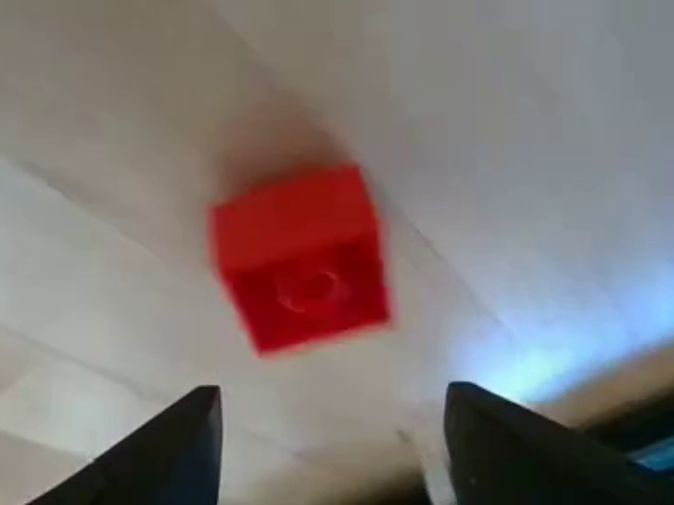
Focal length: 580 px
Lining up the fingers on the red block at [298, 251] means moving them 0.01 meters to the left and 0.03 meters up.
The along-axis distance from the fingertips to the red block at [298, 251] works out to 0.01 meters.
